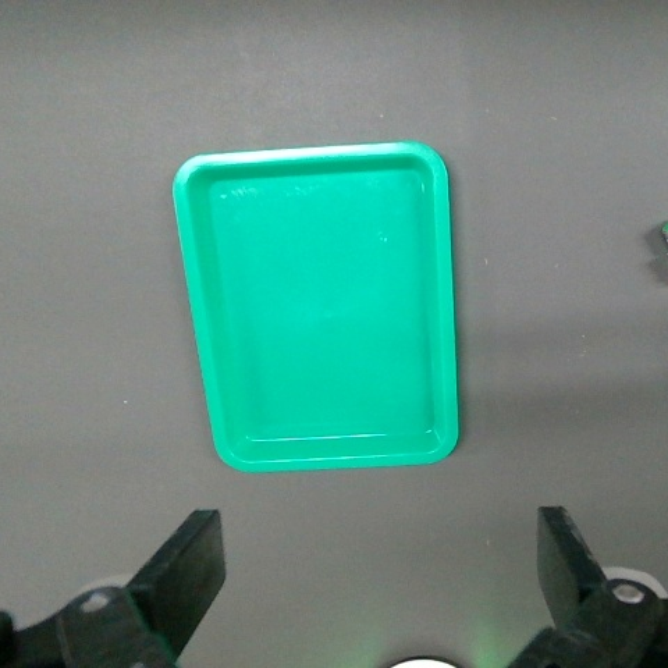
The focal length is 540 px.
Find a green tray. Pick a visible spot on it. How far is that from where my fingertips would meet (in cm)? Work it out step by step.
Where the fingertips would meet: at (382, 543), depth ≈ 16.4 cm
Green tray: at (317, 249), depth ≈ 55.3 cm
Forward = object depth - fingertip depth = 55.3 - 16.4 = 38.9 cm
Right of the fingertips ≈ -9.0 cm
Down from the fingertips ≈ -15.5 cm
Distance = √(forward² + right² + down²) = √(38.9² + (-9.0)² + (-15.5)²) = 42.8 cm
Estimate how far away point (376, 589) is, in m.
0.66
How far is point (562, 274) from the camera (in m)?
0.56
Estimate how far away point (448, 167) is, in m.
0.53
